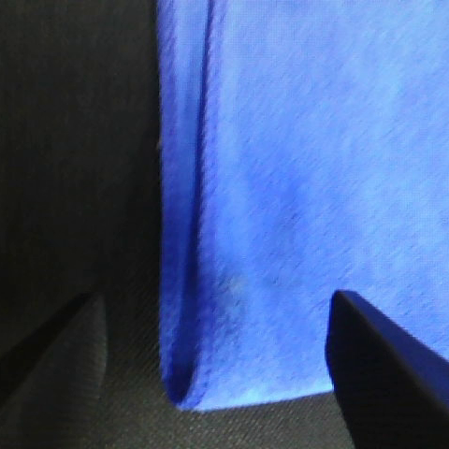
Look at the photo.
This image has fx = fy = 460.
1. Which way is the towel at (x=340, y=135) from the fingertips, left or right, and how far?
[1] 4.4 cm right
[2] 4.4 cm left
[1] 4.4 cm right
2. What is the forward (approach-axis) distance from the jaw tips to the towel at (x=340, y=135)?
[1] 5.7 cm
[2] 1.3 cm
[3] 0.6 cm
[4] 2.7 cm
[1] 5.7 cm
